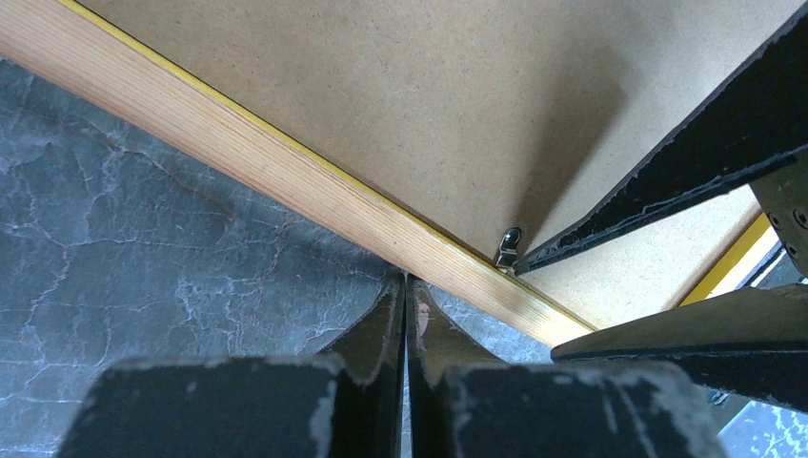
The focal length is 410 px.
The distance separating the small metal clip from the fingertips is 4 centimetres.
